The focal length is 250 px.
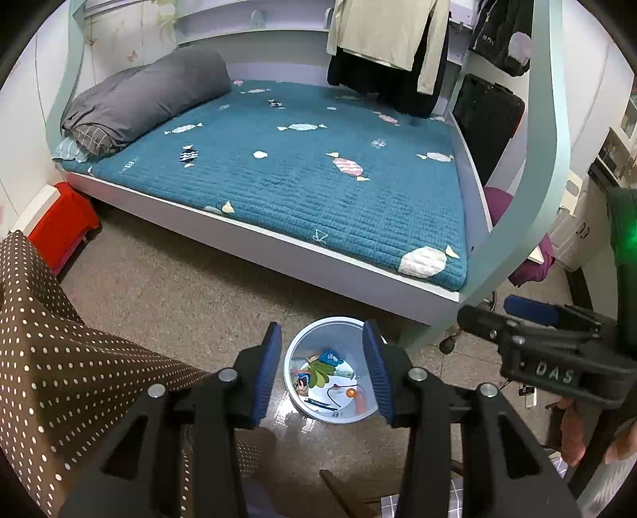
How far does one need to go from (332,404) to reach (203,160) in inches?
33.05

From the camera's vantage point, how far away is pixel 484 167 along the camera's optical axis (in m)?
0.88

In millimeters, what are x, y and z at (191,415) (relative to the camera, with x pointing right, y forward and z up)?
(-45, 64, -51)

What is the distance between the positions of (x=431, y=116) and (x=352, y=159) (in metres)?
0.81

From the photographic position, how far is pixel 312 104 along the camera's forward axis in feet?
3.18

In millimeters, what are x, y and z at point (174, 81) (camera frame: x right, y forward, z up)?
(-679, 734, 857)

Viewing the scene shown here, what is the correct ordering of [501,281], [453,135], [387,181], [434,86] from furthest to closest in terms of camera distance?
[453,135] → [434,86] → [387,181] → [501,281]

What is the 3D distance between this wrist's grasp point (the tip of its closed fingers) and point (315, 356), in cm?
65.2

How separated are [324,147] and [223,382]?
2.471ft

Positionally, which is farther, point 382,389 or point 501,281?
point 501,281

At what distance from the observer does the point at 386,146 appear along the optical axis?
2.463 feet

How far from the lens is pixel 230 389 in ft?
0.24

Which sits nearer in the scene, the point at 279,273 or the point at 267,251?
the point at 267,251

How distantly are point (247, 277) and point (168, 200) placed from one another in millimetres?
437

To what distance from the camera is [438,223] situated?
523mm

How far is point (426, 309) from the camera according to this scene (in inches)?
20.29

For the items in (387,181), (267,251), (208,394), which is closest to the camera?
(208,394)

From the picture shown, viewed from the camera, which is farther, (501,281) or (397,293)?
(397,293)

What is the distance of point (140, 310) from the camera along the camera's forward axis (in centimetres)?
75.8

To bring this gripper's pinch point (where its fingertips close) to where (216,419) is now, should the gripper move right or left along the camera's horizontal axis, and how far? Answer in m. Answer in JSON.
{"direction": "left", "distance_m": 0.031}

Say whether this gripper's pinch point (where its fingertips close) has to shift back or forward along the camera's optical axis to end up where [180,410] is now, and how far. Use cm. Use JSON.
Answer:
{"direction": "back", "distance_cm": 6.7}

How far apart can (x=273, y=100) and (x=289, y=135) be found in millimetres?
469

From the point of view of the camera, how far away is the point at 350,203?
0.54 m

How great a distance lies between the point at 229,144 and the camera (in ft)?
2.26

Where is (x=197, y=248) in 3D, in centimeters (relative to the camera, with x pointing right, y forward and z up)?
(-52.6, 95.4, 8.0)

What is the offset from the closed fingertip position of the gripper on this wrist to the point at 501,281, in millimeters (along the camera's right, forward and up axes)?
(326, 223, 8)

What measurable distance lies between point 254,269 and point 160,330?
0.44 metres
